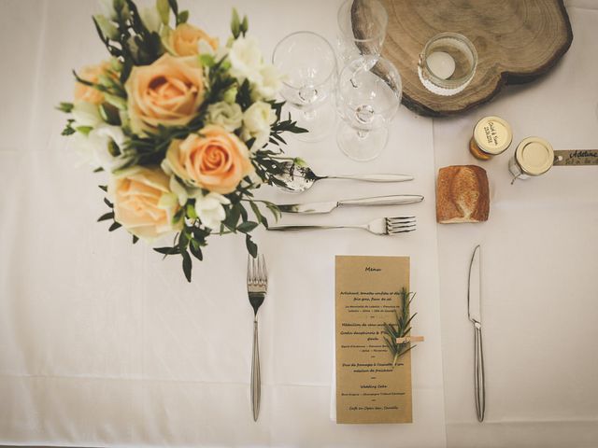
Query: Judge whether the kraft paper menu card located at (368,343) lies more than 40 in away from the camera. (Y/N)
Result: N
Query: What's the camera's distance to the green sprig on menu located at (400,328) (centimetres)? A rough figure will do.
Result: Approximately 59 cm.
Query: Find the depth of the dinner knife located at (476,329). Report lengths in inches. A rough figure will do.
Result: Around 24 in.
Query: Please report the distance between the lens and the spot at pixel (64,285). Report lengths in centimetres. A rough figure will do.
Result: I'd estimate 63 cm.
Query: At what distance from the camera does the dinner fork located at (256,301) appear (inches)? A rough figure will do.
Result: I'd say 24 in.
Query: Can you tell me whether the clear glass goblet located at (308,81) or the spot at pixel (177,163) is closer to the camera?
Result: It looks like the spot at pixel (177,163) is nearer.
